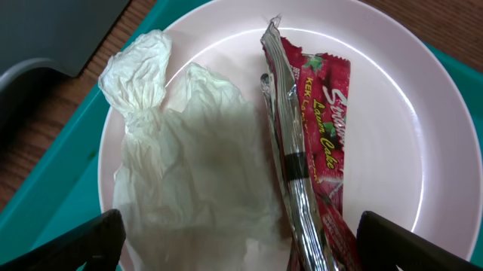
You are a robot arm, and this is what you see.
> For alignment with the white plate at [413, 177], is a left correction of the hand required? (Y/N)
N
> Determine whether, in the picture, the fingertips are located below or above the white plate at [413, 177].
The fingertips appear below the white plate at [413, 177] in the picture.
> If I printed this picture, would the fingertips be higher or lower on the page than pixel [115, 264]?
The fingertips are higher in the picture.
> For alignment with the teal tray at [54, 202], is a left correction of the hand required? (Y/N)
Y
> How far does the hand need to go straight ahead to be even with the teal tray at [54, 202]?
It's 3 cm.
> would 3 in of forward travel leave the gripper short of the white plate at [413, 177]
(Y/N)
N
